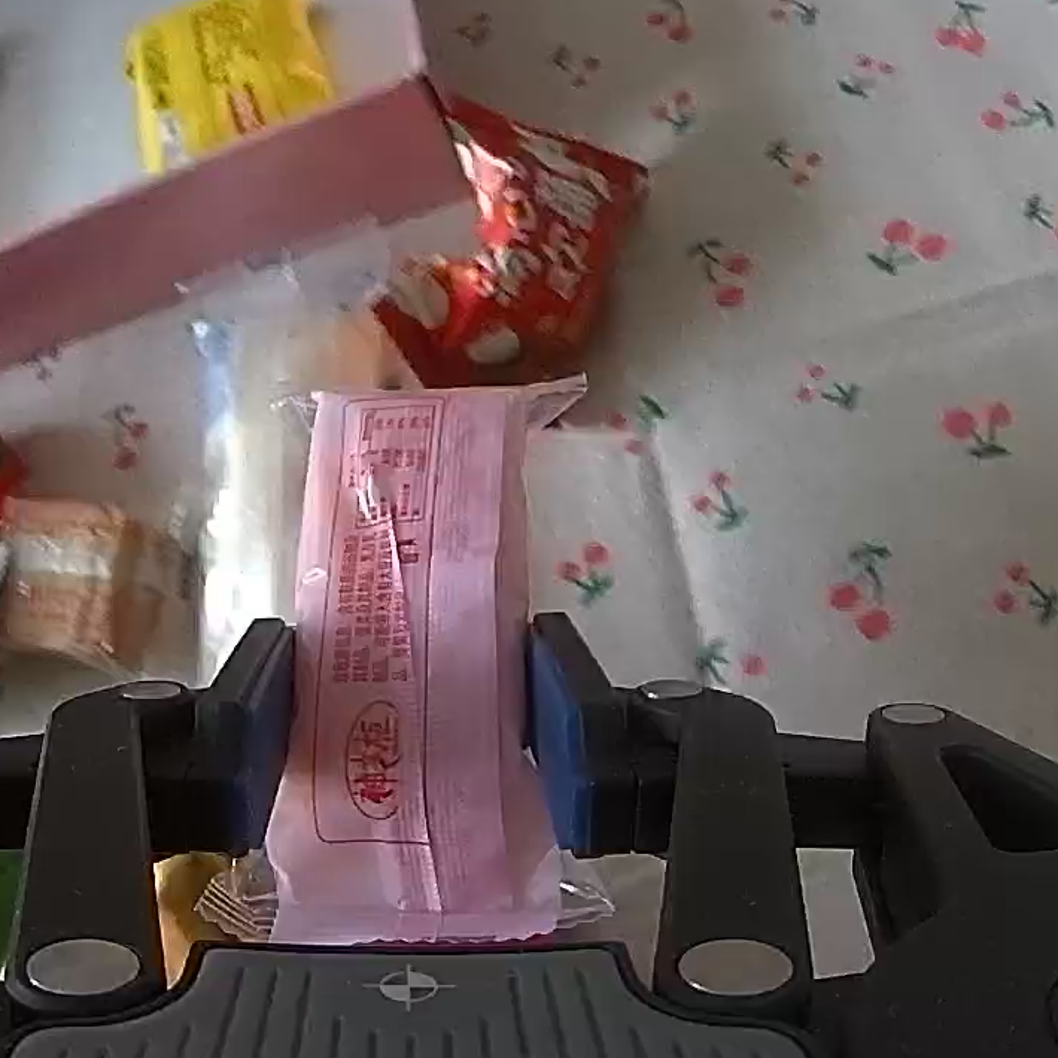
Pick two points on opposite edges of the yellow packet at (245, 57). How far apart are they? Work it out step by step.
Real size ~ 5.4 cm
Opposite edges: (136, 104), (312, 30)
Size in pixels = sqrt((312 - 136)**2 + (104 - 30)**2) = 191 px
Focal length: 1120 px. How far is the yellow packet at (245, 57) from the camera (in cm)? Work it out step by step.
Distance from the camera = focal length * real size / size in pixels = 1120 * 5.4 / 191 = 31.7 cm
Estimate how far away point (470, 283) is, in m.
0.225
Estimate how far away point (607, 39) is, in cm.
28.4
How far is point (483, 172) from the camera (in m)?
0.235
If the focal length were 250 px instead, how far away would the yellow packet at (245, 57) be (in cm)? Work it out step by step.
Distance from the camera = focal length * real size / size in pixels = 250 * 5.4 / 191 = 7.1 cm
